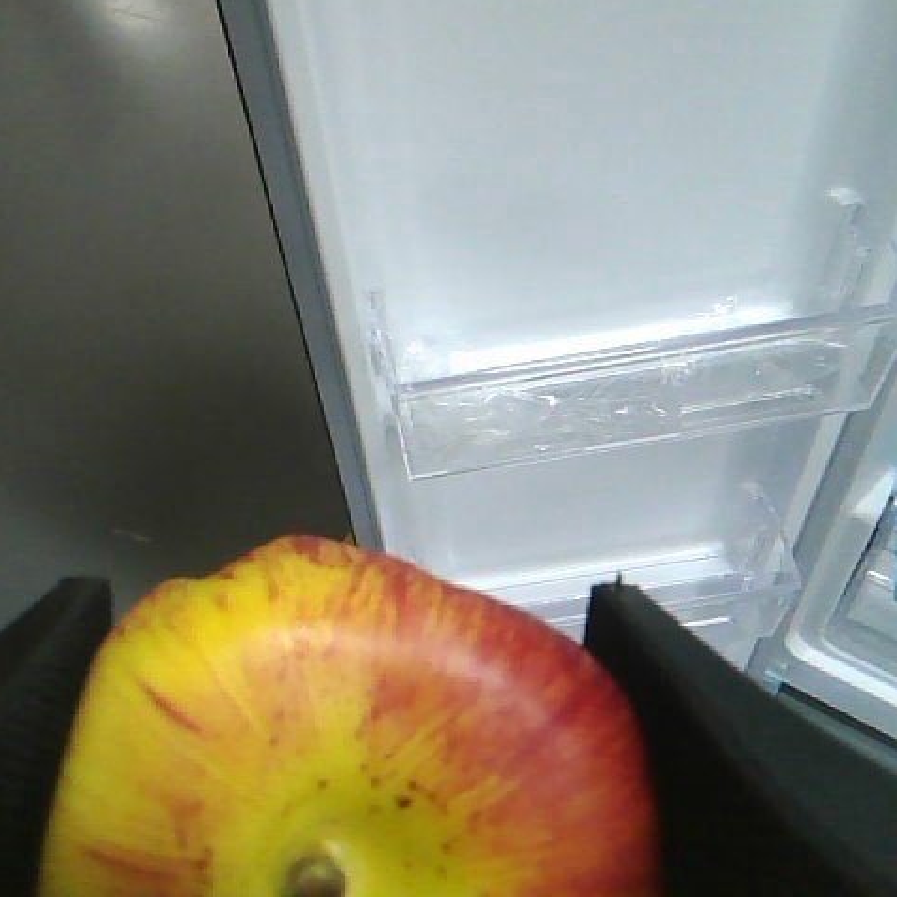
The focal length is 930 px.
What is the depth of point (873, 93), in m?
0.465
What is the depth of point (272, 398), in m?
1.542
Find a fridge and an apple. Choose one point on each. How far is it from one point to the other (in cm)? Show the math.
Fridge: pixel (622, 264), depth ≈ 53.6 cm
Apple: pixel (315, 718), depth ≈ 9.0 cm
Difference across the image ≈ 19.4 cm
Depth difference = 53.6 - 9.0 = 44.6 cm
Distance = √(difference across the image² + depth difference²) = √(19.4² + 44.6²) = 48.6 cm
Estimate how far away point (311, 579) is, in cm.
9.9
